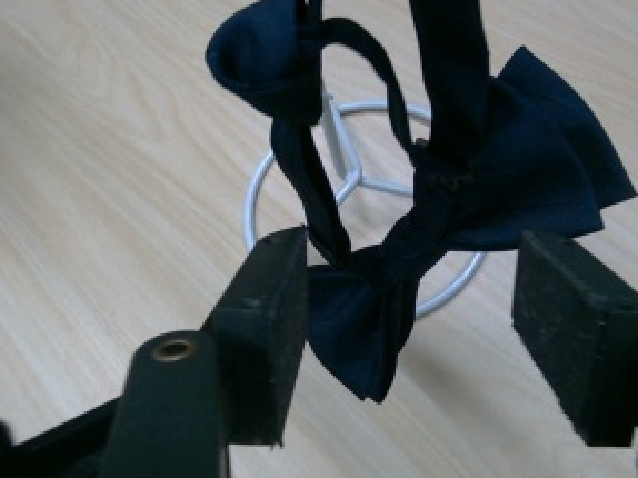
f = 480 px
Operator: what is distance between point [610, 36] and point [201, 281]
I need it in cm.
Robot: I get 28.7 cm.
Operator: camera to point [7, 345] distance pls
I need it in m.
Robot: Roughly 0.276 m.
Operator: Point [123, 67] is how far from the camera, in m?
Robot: I'd estimate 0.347 m.
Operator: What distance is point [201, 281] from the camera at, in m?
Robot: 0.268 m or so.
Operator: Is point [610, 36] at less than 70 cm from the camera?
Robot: Yep.
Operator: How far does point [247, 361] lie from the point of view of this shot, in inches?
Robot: Looks like 2.8 in.
